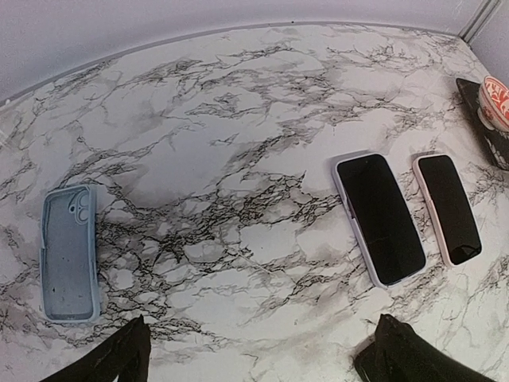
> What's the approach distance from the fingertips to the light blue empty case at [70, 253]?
0.129 metres.
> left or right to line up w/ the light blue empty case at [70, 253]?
Left.
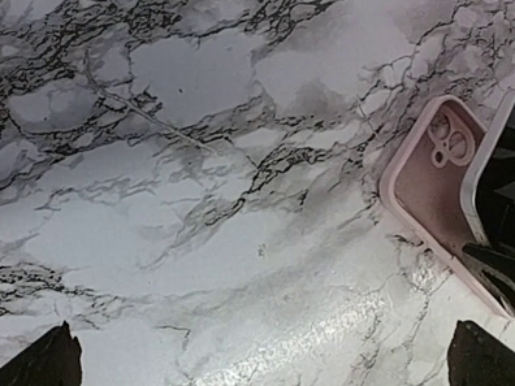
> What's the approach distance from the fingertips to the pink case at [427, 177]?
0.134 metres.
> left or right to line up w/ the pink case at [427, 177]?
Right.
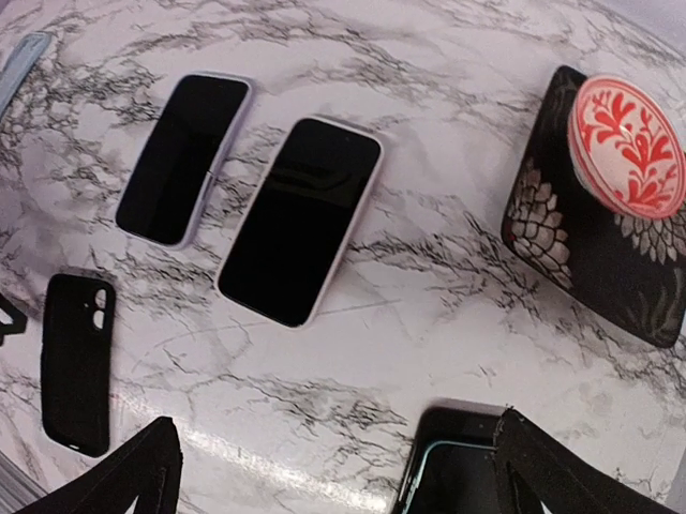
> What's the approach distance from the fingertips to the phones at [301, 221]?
0.175 metres.
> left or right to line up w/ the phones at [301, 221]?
Left.
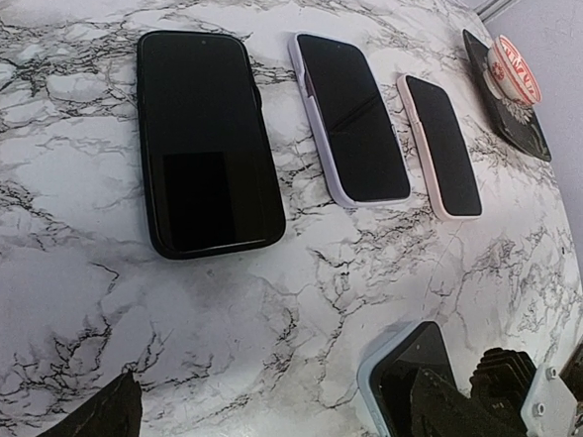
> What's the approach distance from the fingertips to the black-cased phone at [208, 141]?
0.124 metres.
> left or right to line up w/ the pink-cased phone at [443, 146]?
Right.
